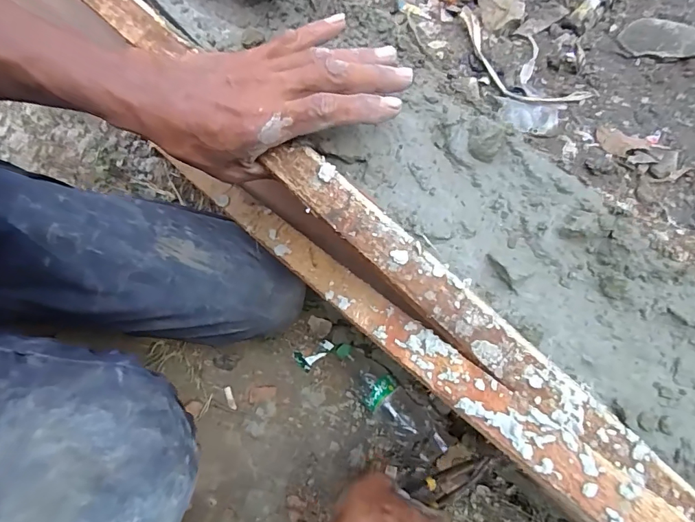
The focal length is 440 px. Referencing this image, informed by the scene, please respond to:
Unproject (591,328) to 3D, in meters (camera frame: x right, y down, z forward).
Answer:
(0.171, 0.048, 0.306)

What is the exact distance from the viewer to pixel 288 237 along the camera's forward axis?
43.5cm

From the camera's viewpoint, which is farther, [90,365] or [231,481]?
[231,481]

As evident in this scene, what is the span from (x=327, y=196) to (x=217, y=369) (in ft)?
1.289

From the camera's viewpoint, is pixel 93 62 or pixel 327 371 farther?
pixel 327 371

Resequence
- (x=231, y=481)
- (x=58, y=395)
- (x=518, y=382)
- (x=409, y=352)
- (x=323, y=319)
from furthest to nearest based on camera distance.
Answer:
(x=323, y=319), (x=231, y=481), (x=409, y=352), (x=518, y=382), (x=58, y=395)

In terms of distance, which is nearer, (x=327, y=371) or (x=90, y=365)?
(x=90, y=365)

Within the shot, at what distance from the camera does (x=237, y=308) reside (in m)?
0.513

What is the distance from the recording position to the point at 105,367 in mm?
252

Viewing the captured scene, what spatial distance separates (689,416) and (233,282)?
42.8cm

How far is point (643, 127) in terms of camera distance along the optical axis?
0.635 m

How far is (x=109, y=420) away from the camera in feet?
0.742

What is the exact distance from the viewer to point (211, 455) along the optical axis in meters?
0.575

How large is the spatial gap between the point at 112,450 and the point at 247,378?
1.297ft

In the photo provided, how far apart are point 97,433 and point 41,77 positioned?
244 mm

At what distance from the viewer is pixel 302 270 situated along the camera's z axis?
0.401 m

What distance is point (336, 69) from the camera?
30.6 centimetres

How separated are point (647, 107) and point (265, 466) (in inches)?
29.29

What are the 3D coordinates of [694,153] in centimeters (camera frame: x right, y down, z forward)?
(49.6, -15.3, 62.2)

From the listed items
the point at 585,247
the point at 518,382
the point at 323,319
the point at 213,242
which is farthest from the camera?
the point at 323,319

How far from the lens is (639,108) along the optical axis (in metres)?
0.643

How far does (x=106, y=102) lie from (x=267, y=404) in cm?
43.1

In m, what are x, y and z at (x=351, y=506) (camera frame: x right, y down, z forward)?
(0.004, 0.225, 0.399)
